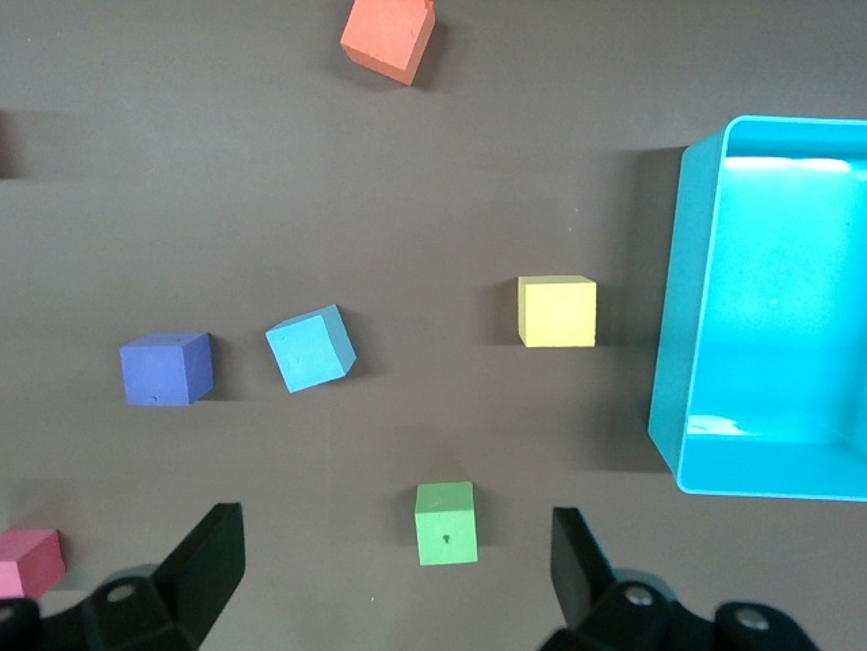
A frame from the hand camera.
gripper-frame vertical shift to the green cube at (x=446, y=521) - 17.8 centimeters down
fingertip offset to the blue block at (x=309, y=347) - 10.6 centimeters left / 0.2 centimeters up / 33.3 centimeters forward
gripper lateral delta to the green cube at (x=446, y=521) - 2.4 centimeters right
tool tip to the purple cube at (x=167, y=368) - 41.9 centimeters
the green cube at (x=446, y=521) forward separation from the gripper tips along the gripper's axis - 34.8 centimeters
